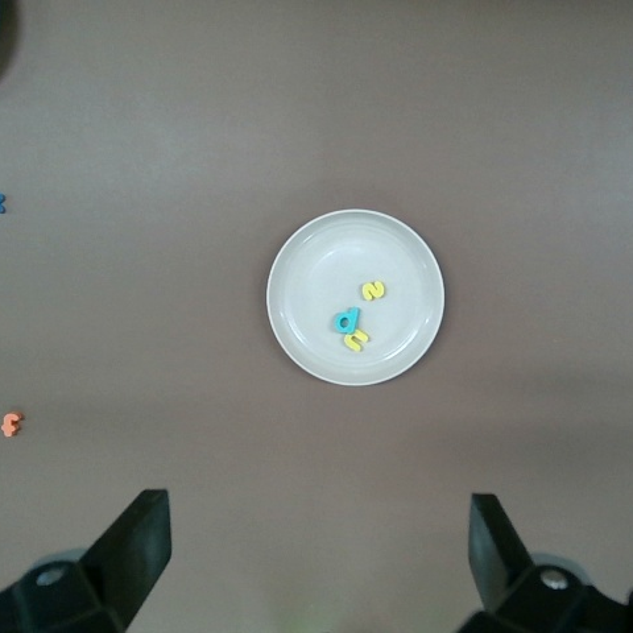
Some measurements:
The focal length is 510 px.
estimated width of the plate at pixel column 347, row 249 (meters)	0.198
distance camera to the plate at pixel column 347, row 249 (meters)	0.580
